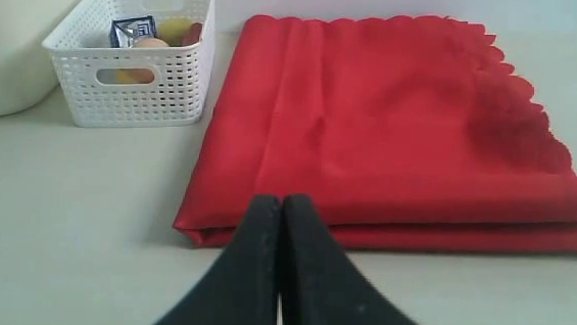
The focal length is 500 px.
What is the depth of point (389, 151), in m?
0.44
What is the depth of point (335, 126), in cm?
48.1
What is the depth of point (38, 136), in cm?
48.8
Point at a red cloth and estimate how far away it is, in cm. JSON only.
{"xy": [392, 121], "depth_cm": 48.6}
